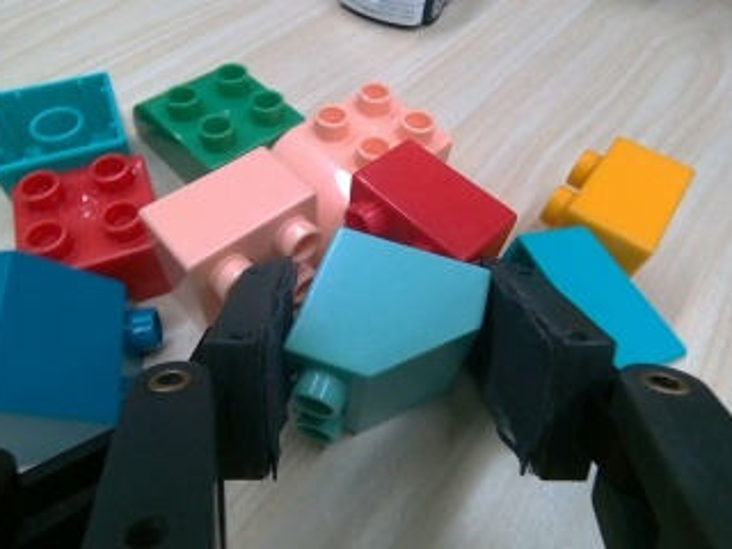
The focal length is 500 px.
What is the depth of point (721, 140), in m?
0.171
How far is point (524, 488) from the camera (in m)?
0.103
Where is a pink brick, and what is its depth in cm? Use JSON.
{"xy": [229, 223], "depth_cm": 9.3}
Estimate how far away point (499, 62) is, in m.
0.192
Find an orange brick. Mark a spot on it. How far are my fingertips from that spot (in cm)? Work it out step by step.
Where the fingertips would meet: at (388, 302), depth ≈ 11.2 cm
Orange brick: at (625, 202), depth ≈ 11.6 cm
Ahead = object depth - fingertip depth = 11.6 - 11.2 = 0.4 cm
Right of the fingertips ≈ 5.7 cm
Down from the fingertips ≈ -2.3 cm
Total distance = √(ahead² + right² + down²) = √(0.4² + 5.7² + (-2.3)²) = 6.2 cm
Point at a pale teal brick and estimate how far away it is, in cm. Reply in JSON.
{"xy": [385, 325], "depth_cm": 8.2}
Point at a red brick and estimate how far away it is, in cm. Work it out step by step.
Position in the image: (428, 202)
Edges: (355, 176), (513, 224)
Apparent span = √((513 - 355)² + (224 - 176)²) = 165 px
True span ≈ 3.6 cm
Depth = focal length × true span / apparent span = 500 × 3.6 / 165 = 10.9 cm
